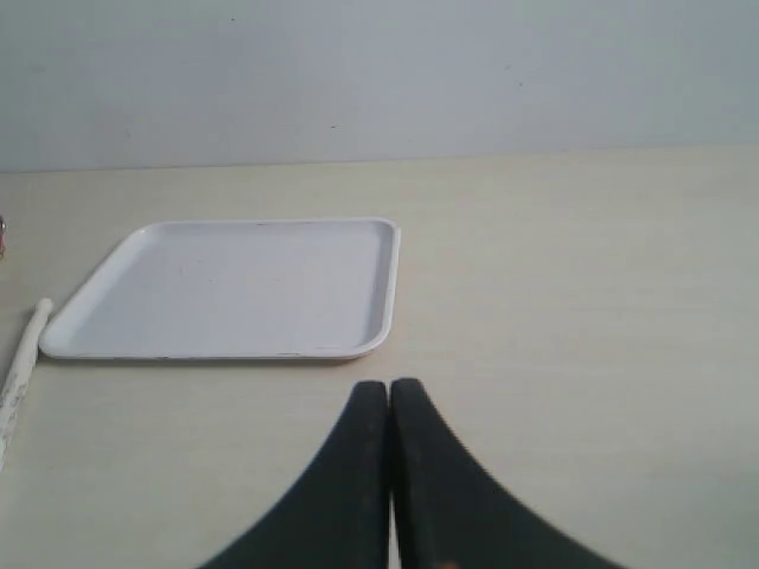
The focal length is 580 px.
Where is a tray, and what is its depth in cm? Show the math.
Position in the image: (231, 291)
Edges: (81, 288), (394, 288)
Size in pixels = 394 - 81 = 313 px
Real size ≈ 25.9 cm
Distance from the camera = focal length × real size / size in pixels = 580 × 25.9 / 313 = 48.0 cm
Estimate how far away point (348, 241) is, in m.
0.532
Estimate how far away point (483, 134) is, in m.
0.660
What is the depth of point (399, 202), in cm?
59.6
